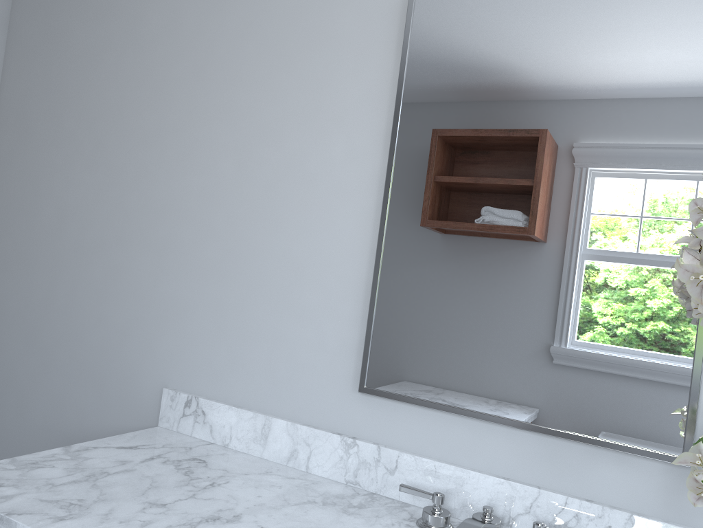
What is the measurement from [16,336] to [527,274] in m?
1.72

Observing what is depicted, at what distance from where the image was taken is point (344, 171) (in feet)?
5.05

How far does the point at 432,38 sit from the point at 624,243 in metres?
0.64

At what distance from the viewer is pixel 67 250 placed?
6.54 feet

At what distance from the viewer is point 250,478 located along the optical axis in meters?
1.41

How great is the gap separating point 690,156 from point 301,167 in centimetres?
90

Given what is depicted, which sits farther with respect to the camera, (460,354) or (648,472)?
(460,354)

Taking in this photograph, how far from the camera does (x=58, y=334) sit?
1.98m

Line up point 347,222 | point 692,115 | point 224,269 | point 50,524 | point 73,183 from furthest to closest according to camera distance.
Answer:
point 73,183
point 224,269
point 347,222
point 692,115
point 50,524

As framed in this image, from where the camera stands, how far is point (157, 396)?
1767mm

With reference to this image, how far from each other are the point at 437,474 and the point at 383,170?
0.72 metres

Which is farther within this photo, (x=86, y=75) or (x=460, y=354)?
(x=86, y=75)

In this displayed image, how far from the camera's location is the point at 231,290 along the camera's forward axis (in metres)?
1.67

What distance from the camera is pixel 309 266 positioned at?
1.56m

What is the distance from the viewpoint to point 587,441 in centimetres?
121

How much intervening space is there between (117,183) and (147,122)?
216 millimetres

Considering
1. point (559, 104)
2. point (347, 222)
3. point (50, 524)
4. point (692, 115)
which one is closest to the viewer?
point (50, 524)

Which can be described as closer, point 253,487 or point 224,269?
point 253,487

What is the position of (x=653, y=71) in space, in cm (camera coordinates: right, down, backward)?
(60, -38, -121)

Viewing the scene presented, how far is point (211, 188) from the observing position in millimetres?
1736

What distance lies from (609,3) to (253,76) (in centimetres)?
92

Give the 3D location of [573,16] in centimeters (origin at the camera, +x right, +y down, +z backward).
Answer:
(47, -52, -129)

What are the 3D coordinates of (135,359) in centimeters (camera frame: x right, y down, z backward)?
(-64, 28, -182)
